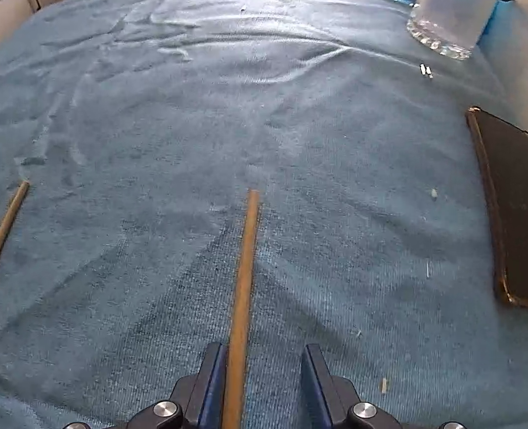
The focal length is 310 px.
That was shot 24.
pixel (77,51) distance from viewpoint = 23.2 cm.
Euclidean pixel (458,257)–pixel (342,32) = 21.8 cm.
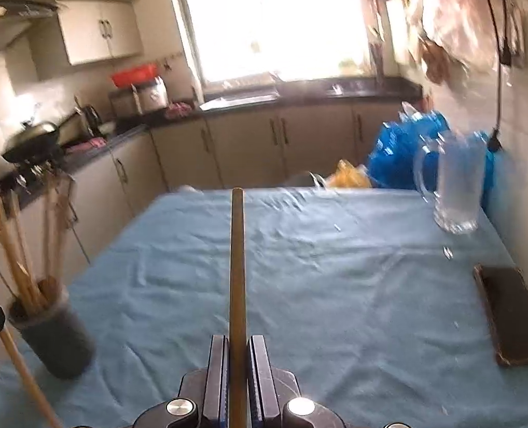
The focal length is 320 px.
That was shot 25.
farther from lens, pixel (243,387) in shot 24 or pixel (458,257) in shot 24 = Pixel (458,257) in shot 24.
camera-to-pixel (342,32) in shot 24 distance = 23.9 cm.
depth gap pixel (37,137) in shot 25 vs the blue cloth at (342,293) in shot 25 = 72.4 cm.
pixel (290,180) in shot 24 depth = 15.7 cm.
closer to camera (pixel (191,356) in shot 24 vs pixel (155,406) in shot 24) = Pixel (155,406) in shot 24.
